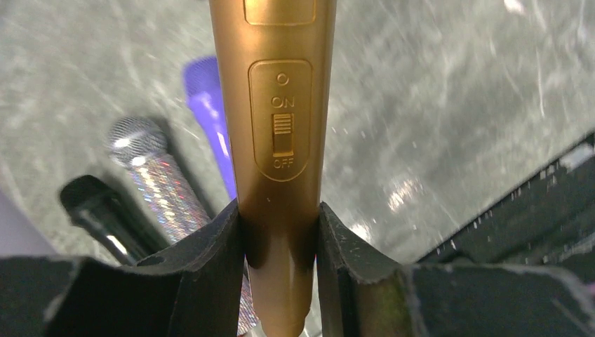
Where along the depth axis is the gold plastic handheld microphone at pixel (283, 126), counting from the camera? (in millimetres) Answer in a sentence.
The range from the camera to the gold plastic handheld microphone at pixel (283, 126) is 89mm.
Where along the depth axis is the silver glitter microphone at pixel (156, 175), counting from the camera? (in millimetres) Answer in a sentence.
The range from the camera to the silver glitter microphone at pixel (156, 175) is 278mm.
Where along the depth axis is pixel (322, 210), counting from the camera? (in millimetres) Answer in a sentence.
The range from the camera to pixel (322, 210) is 125mm.
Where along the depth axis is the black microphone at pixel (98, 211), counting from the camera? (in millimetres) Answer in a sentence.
The range from the camera to the black microphone at pixel (98, 211) is 294mm.
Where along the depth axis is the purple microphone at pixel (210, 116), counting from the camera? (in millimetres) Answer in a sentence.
The range from the camera to the purple microphone at pixel (210, 116) is 248mm.
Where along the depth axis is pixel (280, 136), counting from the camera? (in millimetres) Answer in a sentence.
The range from the camera to pixel (280, 136) is 91mm.
